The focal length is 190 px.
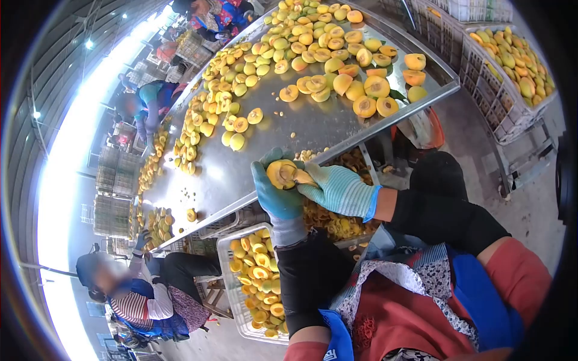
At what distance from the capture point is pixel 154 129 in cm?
121.7

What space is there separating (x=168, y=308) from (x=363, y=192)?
38.73 inches

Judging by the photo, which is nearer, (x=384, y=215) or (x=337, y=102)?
(x=384, y=215)

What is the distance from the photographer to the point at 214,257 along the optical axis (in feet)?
3.65

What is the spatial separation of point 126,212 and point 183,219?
6.405ft

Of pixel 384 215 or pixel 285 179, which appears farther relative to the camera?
pixel 285 179

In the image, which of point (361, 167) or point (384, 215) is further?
point (361, 167)

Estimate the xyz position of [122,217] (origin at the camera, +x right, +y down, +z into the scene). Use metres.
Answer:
(-2.199, 0.527, 1.663)

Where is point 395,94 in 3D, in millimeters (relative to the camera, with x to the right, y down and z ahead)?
(275, -214, 385)

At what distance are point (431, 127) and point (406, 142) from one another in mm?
138

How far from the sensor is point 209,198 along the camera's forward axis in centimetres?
70.0

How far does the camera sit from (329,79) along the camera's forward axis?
475 millimetres

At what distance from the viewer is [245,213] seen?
80.9 cm

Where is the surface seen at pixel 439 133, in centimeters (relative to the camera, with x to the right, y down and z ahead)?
(51.1, -14.9, 45.8)

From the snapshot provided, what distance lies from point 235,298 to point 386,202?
821 millimetres

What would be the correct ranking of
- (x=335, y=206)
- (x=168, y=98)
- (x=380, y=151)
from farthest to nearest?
(x=168, y=98)
(x=380, y=151)
(x=335, y=206)

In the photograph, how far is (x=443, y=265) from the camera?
16.0cm

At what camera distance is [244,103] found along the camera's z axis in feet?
2.41

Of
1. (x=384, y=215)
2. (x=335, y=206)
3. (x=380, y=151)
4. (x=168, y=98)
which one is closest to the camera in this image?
(x=384, y=215)

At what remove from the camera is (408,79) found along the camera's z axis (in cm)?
33.9

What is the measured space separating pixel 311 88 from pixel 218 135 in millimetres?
483

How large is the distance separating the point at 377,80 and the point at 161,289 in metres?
1.22

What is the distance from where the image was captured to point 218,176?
27.43 inches
